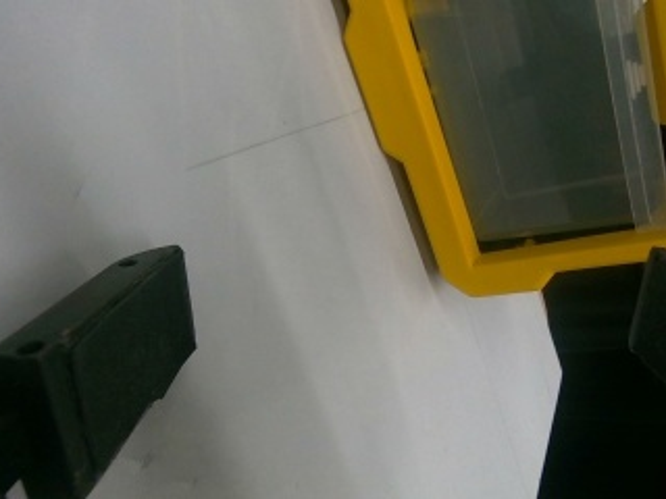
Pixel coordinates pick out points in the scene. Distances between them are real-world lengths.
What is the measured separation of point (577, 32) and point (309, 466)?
0.172m

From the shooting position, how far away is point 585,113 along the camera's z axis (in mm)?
161

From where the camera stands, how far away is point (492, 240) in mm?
203

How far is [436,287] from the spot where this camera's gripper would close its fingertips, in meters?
0.119

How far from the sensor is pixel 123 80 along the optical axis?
0.111 meters

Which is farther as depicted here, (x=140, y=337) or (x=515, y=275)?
(x=515, y=275)

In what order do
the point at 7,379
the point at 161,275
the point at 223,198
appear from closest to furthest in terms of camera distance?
1. the point at 7,379
2. the point at 161,275
3. the point at 223,198

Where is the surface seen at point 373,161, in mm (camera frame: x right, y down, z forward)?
(18, -38, 195)

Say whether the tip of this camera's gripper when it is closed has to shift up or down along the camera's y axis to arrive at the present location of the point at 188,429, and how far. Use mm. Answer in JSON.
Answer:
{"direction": "down", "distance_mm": 36}

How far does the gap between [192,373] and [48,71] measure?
73 millimetres

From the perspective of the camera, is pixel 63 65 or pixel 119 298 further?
pixel 63 65

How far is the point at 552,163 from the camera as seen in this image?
17.5cm

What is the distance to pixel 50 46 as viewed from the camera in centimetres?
9.9

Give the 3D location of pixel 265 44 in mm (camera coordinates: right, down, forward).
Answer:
(-22, -68, 152)

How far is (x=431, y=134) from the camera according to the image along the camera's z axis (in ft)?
0.612

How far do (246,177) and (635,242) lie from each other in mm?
143

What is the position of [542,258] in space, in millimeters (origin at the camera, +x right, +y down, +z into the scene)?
(88, 4, 183)

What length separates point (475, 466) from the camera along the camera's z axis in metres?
0.231

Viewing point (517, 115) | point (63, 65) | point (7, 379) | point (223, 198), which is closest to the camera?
point (7, 379)

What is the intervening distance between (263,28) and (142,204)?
0.258ft

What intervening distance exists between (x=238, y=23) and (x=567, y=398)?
126.8 centimetres

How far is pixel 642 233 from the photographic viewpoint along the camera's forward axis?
162 millimetres

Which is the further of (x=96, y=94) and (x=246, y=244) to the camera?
(x=246, y=244)

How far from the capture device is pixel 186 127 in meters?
0.123

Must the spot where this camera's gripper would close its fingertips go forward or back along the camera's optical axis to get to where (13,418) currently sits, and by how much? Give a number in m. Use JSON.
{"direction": "back", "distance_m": 0.055}

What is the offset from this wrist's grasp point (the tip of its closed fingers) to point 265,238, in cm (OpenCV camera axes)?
(-3.9, -1.0, 2.8)

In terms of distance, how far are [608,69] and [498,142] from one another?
49 millimetres
